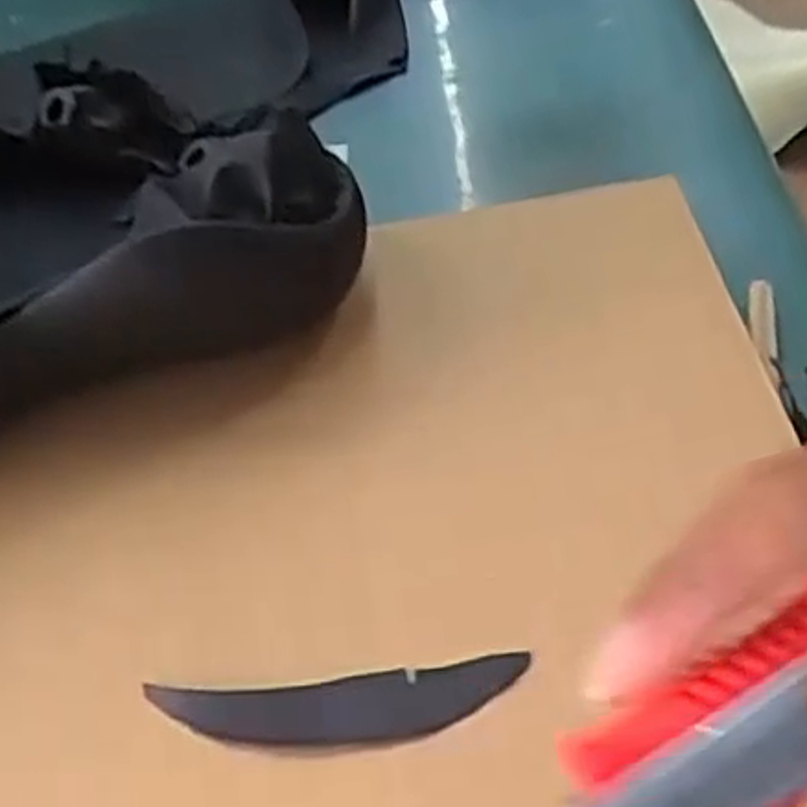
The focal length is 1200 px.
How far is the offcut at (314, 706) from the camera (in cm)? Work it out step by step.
Opposite edges: (148, 701), (530, 667)
True size ≈ 9.6 cm
Size in the image = √((530 − 148)² + (701 − 667)²) = 384 px
Depth = focal length × true size ÷ size in the image = 1200 × 9.6 ÷ 384 = 30.0 cm
